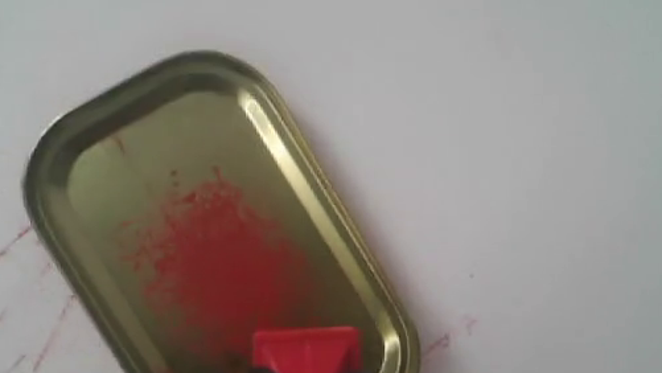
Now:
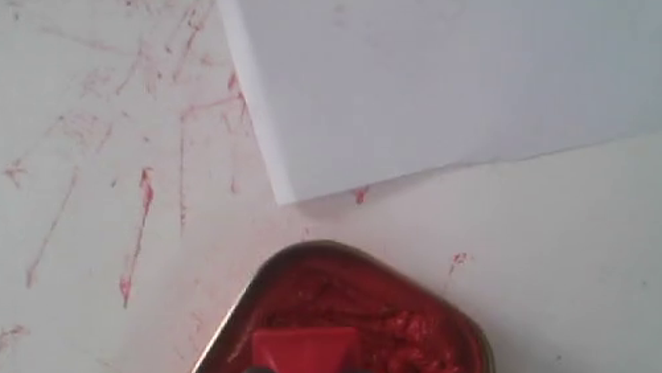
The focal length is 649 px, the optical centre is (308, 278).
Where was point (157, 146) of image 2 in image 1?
out of view
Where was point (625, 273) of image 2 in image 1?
out of view
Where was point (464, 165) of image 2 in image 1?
out of view
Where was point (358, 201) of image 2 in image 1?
out of view
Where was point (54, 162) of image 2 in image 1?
out of view
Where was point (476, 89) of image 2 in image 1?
out of view
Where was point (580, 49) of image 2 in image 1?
out of view
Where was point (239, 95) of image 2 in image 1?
out of view
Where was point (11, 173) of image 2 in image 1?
out of view
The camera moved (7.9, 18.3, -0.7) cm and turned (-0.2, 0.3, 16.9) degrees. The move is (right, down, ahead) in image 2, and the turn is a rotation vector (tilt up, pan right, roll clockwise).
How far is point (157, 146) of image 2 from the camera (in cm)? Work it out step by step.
Same point in image 1: out of view, so can't triangulate
Depth by eye ≈ 21.8 cm
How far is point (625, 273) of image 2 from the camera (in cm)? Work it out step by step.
Same point in image 1: out of view, so can't triangulate
Depth by eye ≈ 22.7 cm
